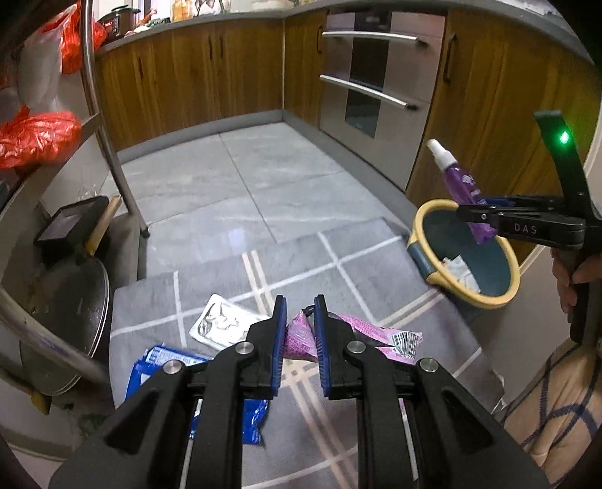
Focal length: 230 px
Input: is the pink wrapper @ x=301, y=338 behind the oven @ x=369, y=92 depth-wise
Output: Nope.
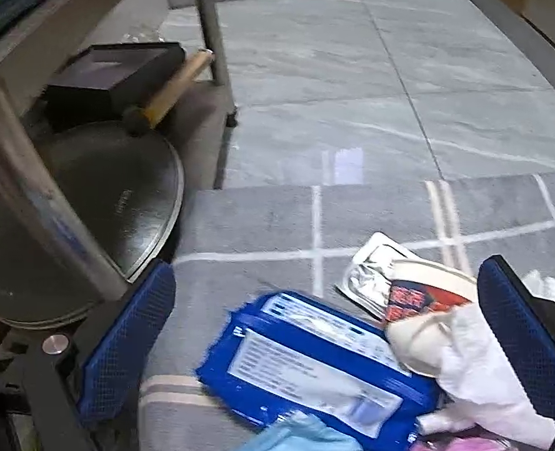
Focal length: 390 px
Input: is the blue wipes packet @ x=315, y=368 behind the point at x=245, y=283 depth-wise
Output: Nope.
